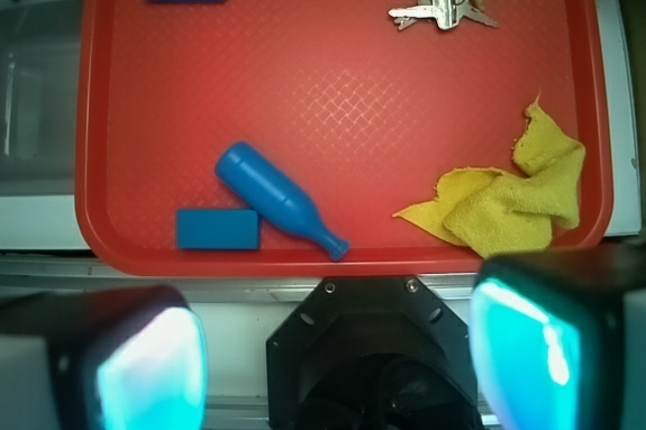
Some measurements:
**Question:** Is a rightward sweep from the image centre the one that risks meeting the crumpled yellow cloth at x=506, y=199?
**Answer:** Yes.

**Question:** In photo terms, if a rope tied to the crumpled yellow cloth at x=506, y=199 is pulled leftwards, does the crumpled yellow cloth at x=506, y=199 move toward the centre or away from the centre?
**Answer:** Toward the centre.

